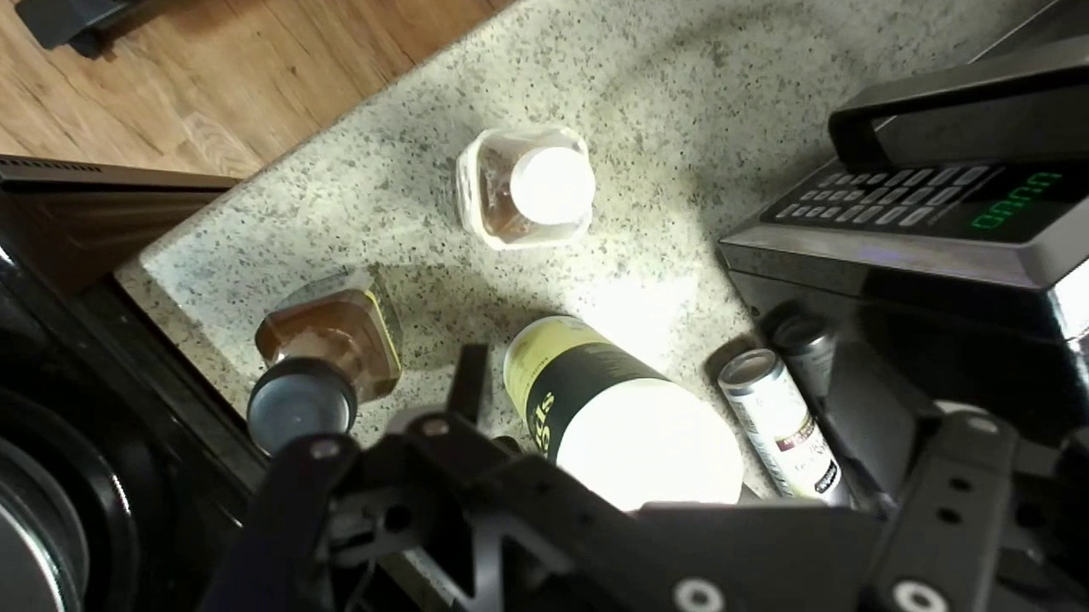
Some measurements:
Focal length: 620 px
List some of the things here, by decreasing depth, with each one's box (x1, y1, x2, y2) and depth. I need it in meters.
1. silver can: [718, 348, 851, 505]; 0.488 m
2. silver can: [772, 313, 836, 400]; 0.486 m
3. black stove: [0, 156, 264, 612]; 0.382 m
4. white cylindrical container: [504, 316, 743, 511]; 0.289 m
5. microwave: [719, 29, 1089, 496]; 0.282 m
6. clear bottle white cap: [510, 147, 596, 225]; 0.247 m
7. brown bottle black cap: [247, 358, 357, 455]; 0.239 m

